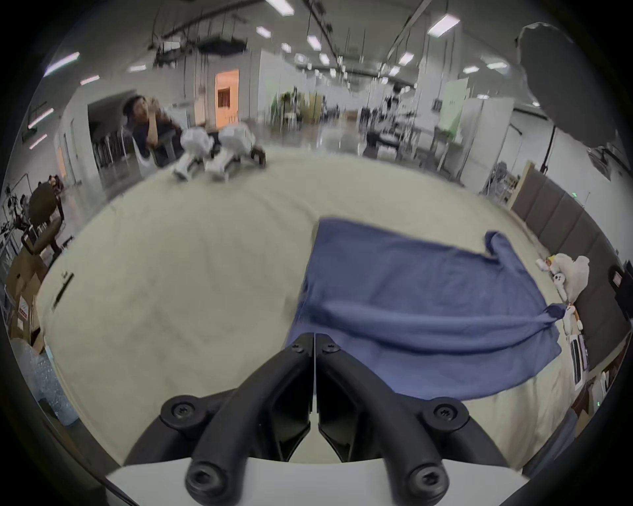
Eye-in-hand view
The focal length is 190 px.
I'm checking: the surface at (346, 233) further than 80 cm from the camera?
no
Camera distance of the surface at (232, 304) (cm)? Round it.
Close to 22 cm.
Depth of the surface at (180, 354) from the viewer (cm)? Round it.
16 cm, roughly.
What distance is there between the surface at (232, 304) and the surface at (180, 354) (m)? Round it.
My estimate is 0.10 m.
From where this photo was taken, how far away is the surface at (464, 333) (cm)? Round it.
21 cm from the camera.
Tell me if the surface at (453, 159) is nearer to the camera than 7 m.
yes
